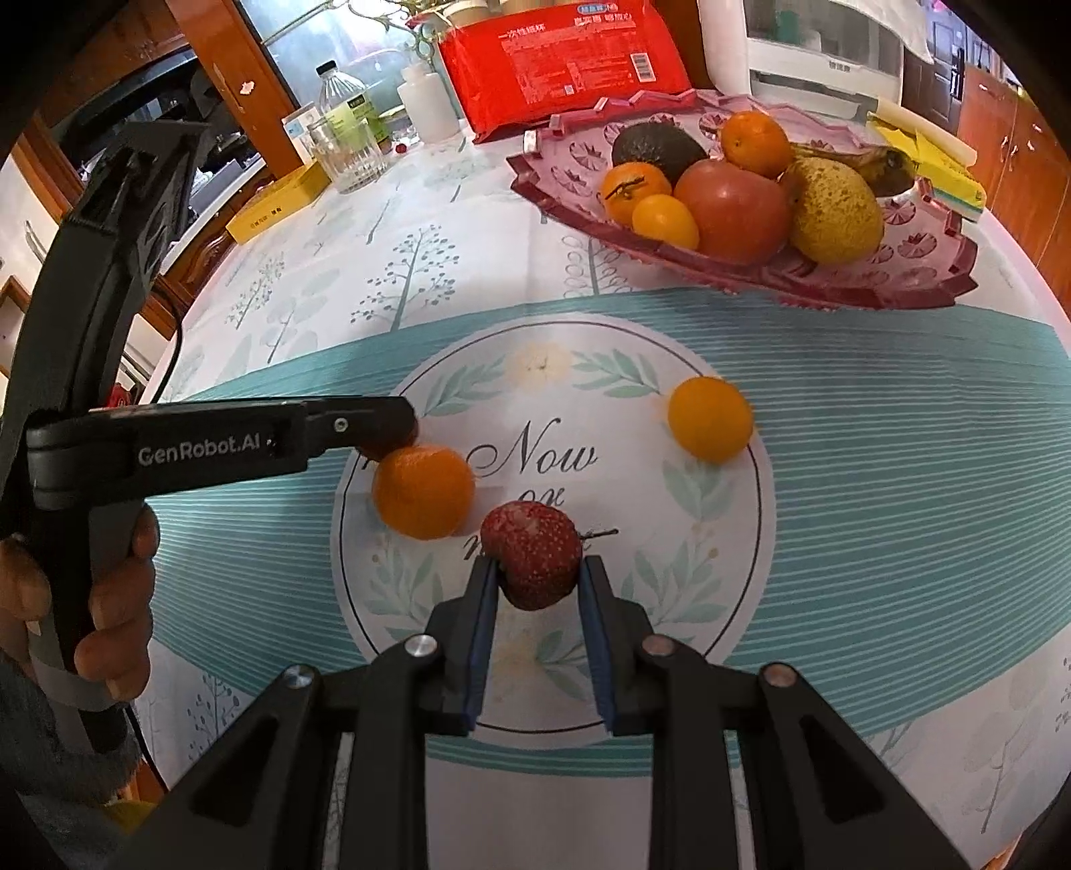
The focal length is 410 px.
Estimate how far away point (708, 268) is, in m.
0.115
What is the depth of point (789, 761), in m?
0.042
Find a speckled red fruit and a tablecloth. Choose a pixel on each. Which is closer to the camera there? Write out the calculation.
Speckled red fruit: at (531, 561), depth ≈ 11.0 cm
Tablecloth: at (870, 428), depth ≈ 14.5 cm
Compare the depths: 11.0 < 14.5
Closer to the camera: speckled red fruit
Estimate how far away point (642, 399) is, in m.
0.179
